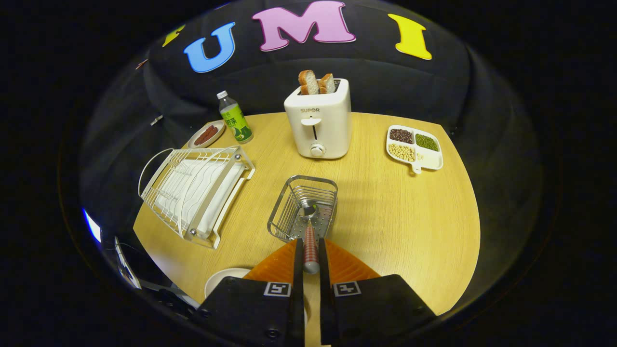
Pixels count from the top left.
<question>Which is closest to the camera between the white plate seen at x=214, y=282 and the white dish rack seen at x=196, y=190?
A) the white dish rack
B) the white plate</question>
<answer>B) the white plate</answer>
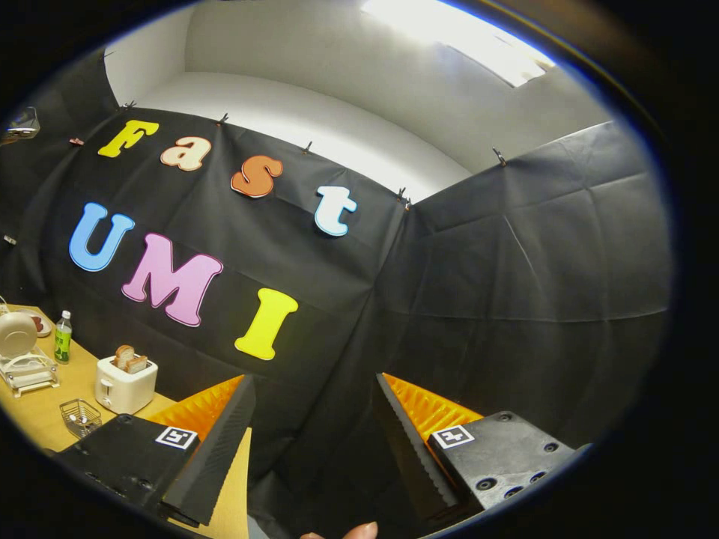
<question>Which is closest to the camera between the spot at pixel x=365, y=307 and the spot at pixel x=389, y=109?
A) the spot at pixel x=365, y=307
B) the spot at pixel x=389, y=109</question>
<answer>A) the spot at pixel x=365, y=307</answer>
